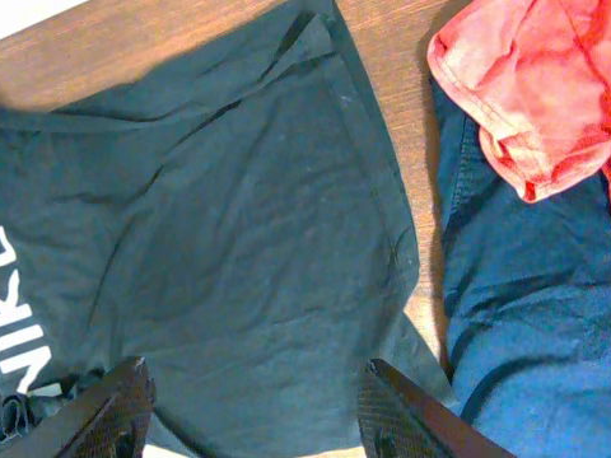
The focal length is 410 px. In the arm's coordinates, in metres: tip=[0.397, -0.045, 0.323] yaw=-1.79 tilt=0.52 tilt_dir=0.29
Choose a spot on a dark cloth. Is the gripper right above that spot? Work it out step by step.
Dark cloth: pixel (532, 298)
Where the gripper would land: (343, 270)
Offset right in the picture ≈ 0.160 m
Offset up in the picture ≈ -0.018 m
Picture right, in the arm's axes = (cos(yaw), sin(yaw)) = (cos(-1.79), sin(-1.79)) = (-0.217, -0.976)
Picture up, in the arm's axes = (-sin(yaw), cos(yaw)) = (0.976, -0.217)
Move = offset right × picture right + offset up × picture up = 0.160 × (-0.217, -0.976) + (-0.018) × (0.976, -0.217) = (-0.052, -0.152) m
Target = tip + move = (0.397, -0.045) + (-0.052, -0.152) = (0.345, -0.197) m
Length of the move = √((-0.052)² + (-0.152)²) = 0.161 m
Lined up (within 0.02 m)? 0.161 ≥ 0.02, so no
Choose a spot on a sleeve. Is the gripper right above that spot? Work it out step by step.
Sleeve: pixel (507, 56)
Where the gripper would land: (343, 270)
Offset right in the picture ≈ 0.139 m
Offset up in the picture ≈ 0.190 m
Picture right, in the arm's axes = (cos(yaw), sin(yaw)) = (cos(-1.79), sin(-1.79)) = (-0.217, -0.976)
Picture up, in the arm's axes = (-sin(yaw), cos(yaw)) = (0.976, -0.217)
Move = offset right × picture right + offset up × picture up = 0.139 × (-0.217, -0.976) + 0.190 × (0.976, -0.217) = (0.155, -0.177) m
Target = tip + move = (0.397, -0.045) + (0.155, -0.177) = (0.552, -0.222) m
Length of the move = √(0.155² + (-0.177)²) = 0.235 m
Lined up (within 0.02 m)? 0.235 ≥ 0.02, so no
